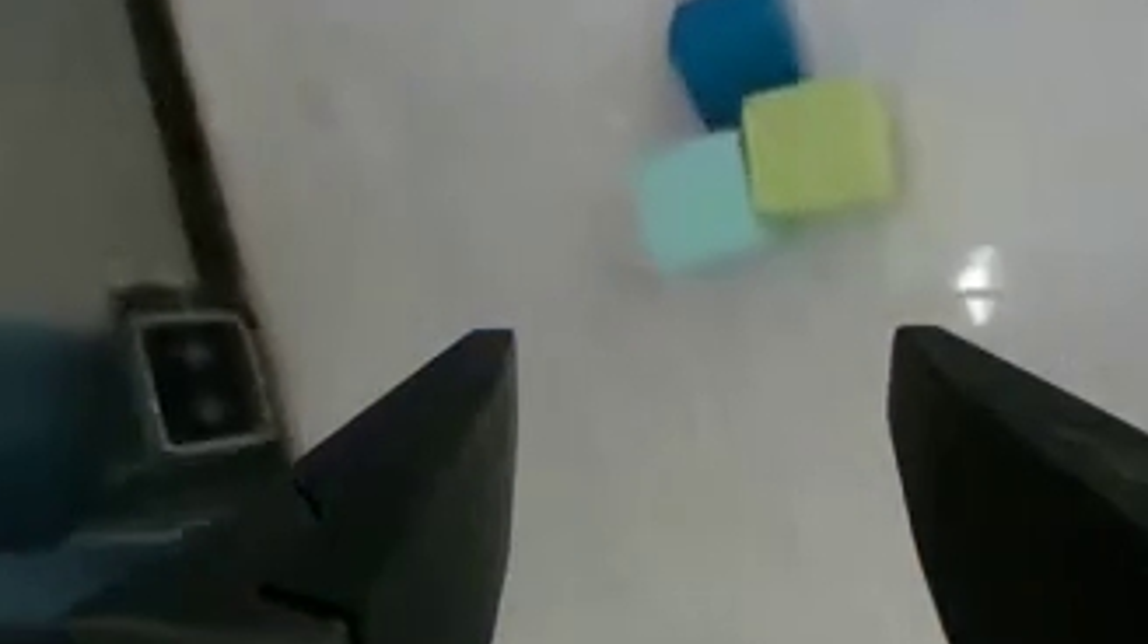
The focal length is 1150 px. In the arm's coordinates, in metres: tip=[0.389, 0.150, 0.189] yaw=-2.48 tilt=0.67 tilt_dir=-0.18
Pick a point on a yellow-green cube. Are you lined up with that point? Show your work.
Yellow-green cube: at (813, 127)
Spot straight below the gripper: (1041, 365)
Gap right in the picture ≈ -0.045 m
Gap up in the picture ≈ 0.056 m
Picture right, in the arm's axes = (cos(yaw), sin(yaw)) = (cos(-2.48), sin(-2.48)) = (-0.789, -0.614)
Picture up, in the arm's axes = (-sin(yaw), cos(yaw)) = (0.614, -0.789)
Move = gap right · picture right + gap up · picture up = -0.045 · (-0.789, -0.614) + 0.056 · (0.614, -0.789) = (0.070, -0.017) m
New position = tip + move = (0.389, 0.150) + (0.070, -0.017) = (0.459, 0.133) m
Distance to move = √(0.070² + (-0.017)²) = 0.072 m
Lined up (within 0.02 m)? 0.072 ≥ 0.02, so no
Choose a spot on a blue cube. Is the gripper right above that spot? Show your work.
Blue cube: at (736, 47)
Spot straight below the gripper: (1041, 365)
Gap right in the picture ≈ -0.070 m
Gap up in the picture ≈ 0.082 m
Picture right, in the arm's axes = (cos(yaw), sin(yaw)) = (cos(-2.48), sin(-2.48)) = (-0.789, -0.614)
Picture up, in the arm's axes = (-sin(yaw), cos(yaw)) = (0.614, -0.789)
Move = gap right · picture right + gap up · picture up = -0.070 · (-0.789, -0.614) + 0.082 · (0.614, -0.789) = (0.106, -0.022) m
New position = tip + move = (0.389, 0.150) + (0.106, -0.022) = (0.495, 0.128) m
Distance to move = √(0.106² + (-0.022)²) = 0.108 m
Lined up (within 0.02 m)? 0.108 ≥ 0.02, so no
